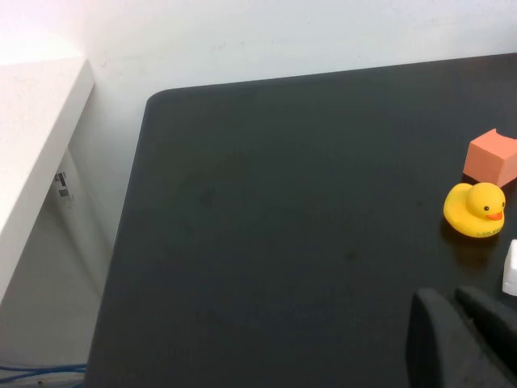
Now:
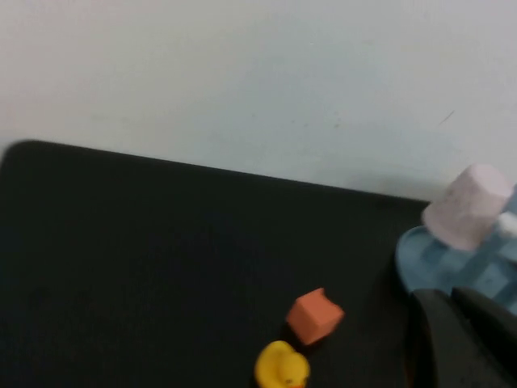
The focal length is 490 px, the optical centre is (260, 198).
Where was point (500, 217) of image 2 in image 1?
out of view
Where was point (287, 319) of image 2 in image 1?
[464, 172]
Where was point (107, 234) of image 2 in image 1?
[255, 142]
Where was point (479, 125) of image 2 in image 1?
out of view
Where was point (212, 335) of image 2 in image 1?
[384, 198]
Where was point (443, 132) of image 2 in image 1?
out of view
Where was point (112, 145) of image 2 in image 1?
[238, 73]
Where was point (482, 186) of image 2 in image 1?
out of view
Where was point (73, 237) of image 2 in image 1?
[226, 150]
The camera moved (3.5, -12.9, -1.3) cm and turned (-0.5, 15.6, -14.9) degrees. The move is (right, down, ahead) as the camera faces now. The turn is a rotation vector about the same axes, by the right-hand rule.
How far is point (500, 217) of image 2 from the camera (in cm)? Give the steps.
In image 1: out of view, so can't triangulate
Depth by eye ≈ 55.5 cm
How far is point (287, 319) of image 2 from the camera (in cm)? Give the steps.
In image 1: (464, 172)
Lens distortion: small
Corrected for the turn = (464, 172) rotated by (0.5, -15.6, 14.9) degrees = (322, 203)
Disparity in y = 203 - 319 = -116 px
Pixels from centre = 203 - 198 = 5 px
Depth = (focal length × move down - pixels from centre × move ahead) / disparity = (490 × (-12.9) - 5 × (-1.3)) / (-116) = (-6321 - (-6.5)) / (-116) = -6314.5 / (-116) = 54.4 cm
